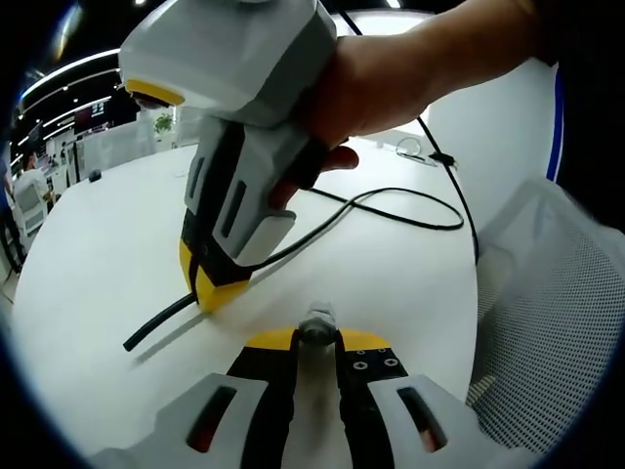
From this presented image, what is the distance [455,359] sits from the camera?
0.361ft

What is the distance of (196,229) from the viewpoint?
104 mm

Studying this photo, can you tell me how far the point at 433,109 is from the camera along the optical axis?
5.526 ft

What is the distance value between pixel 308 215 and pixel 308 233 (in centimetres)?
4.6

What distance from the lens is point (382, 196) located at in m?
0.383

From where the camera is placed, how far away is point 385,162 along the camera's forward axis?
0.767 m

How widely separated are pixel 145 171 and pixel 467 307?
0.793m

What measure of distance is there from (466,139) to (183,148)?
248.8cm

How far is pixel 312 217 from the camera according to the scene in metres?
0.278

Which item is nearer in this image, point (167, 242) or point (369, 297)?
point (369, 297)

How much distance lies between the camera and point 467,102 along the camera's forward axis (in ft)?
4.541

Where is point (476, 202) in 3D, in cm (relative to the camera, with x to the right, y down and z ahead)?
(182.0, -38.8, 180.2)

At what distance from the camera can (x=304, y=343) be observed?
0.123 metres

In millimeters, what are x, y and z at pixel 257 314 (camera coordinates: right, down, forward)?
(-43, 56, 139)

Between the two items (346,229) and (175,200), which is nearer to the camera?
(346,229)

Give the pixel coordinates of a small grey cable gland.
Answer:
(317,320)

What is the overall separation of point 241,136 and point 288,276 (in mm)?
123

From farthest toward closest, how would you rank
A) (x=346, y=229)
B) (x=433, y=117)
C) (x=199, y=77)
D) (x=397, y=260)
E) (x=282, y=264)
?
(x=433, y=117)
(x=346, y=229)
(x=397, y=260)
(x=282, y=264)
(x=199, y=77)
